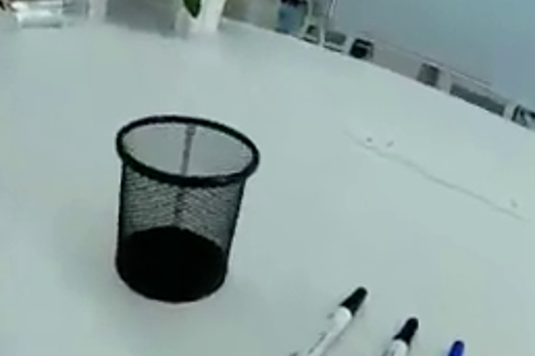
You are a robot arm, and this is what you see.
0.1 m wide hole, the pen holder at pixel (213, 163) pass or not
Write 1 for yes and 0 for no.
1

what depth is the pen holder at pixel (213, 163) at
No need to be exact.
0.29 m

